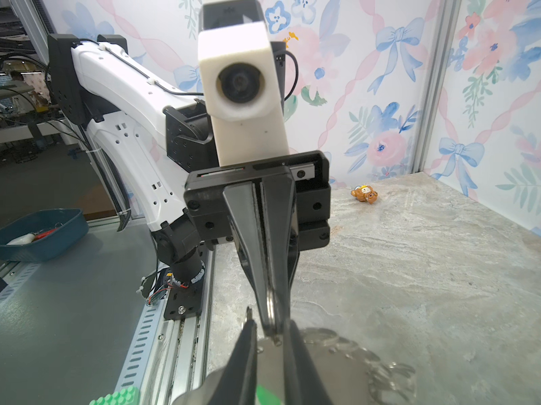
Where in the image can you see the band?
[267, 361]

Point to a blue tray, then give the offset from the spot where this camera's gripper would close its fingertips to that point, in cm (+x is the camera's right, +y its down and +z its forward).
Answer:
(36,230), offset (-76.6, 3.4, 65.3)

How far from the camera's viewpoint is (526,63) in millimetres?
491

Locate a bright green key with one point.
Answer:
(267, 394)

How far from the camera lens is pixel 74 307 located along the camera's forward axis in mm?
487

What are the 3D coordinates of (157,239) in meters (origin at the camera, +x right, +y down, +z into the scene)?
(-0.212, 0.064, 0.431)

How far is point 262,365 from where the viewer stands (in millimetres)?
311

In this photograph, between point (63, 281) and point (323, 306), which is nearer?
point (323, 306)

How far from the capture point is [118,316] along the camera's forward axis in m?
0.456

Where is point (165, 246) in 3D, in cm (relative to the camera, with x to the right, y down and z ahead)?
(-19.1, 7.6, 41.7)

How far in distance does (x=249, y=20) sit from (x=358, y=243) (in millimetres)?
512

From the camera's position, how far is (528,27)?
18.73 inches

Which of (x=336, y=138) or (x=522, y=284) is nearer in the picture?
(x=522, y=284)

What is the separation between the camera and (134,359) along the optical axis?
1.247ft

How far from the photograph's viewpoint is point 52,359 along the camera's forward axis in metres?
0.397

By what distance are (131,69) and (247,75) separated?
28.8 cm

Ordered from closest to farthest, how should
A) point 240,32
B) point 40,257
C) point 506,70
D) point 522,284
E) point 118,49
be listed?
point 240,32, point 118,49, point 522,284, point 506,70, point 40,257

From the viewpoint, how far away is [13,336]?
446 mm

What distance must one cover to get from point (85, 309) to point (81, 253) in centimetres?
23.4

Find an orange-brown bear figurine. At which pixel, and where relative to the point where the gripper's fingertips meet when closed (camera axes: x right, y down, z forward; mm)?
(365, 194), offset (274, -71, 558)

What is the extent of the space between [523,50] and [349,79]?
0.367 m
